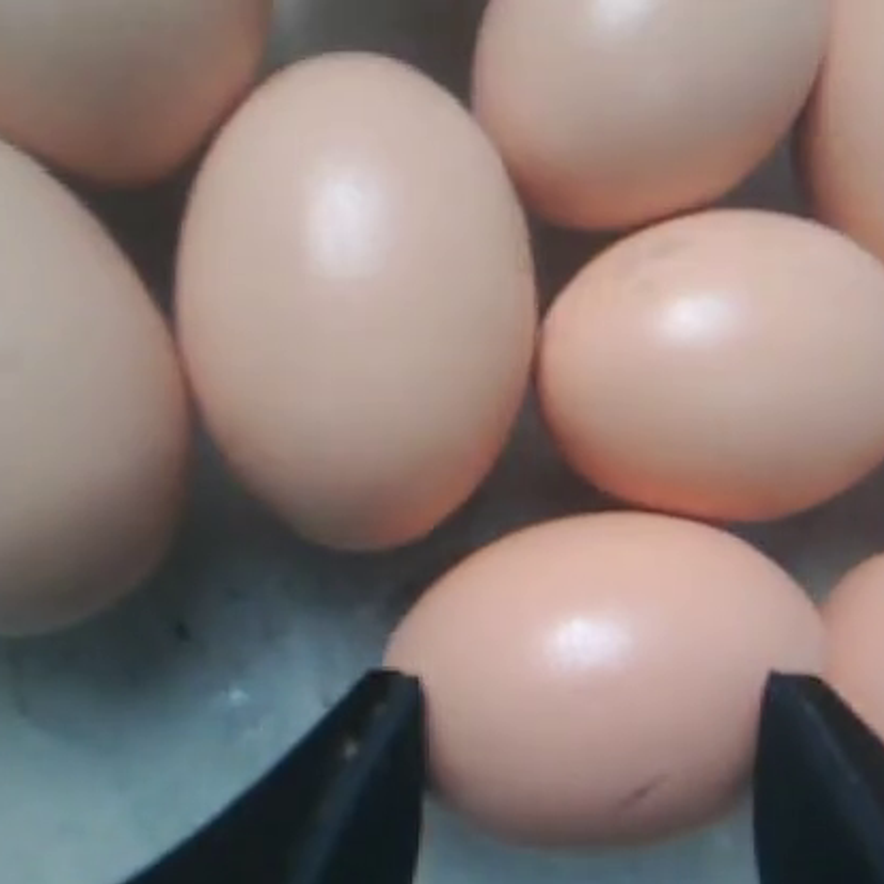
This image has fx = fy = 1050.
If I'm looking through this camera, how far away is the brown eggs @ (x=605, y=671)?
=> Approximately 4.4 in.
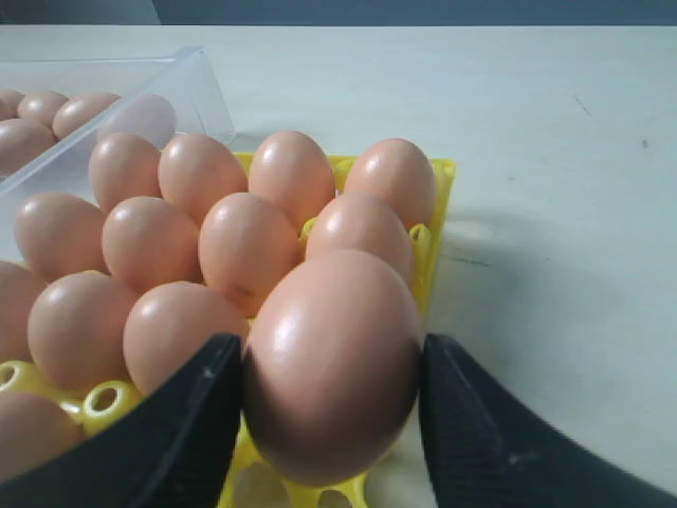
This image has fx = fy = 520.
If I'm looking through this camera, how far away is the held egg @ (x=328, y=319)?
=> Approximately 4.3 in.
